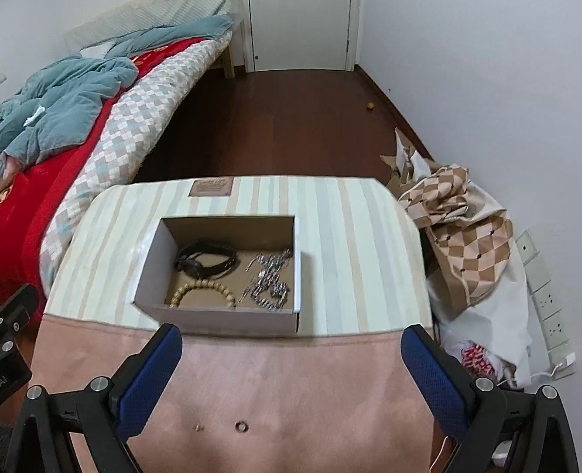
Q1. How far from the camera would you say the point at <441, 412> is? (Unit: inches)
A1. Around 2.5 inches.

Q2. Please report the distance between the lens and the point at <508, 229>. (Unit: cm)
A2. Around 55.7 centimeters.

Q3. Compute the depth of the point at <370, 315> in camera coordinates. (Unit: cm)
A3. Around 31.2 centimeters.

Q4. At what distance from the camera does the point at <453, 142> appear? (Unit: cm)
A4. Around 93.6 centimeters.

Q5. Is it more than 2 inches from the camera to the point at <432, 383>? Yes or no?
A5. Yes.

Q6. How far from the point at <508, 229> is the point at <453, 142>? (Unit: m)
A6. Around 0.541 meters.

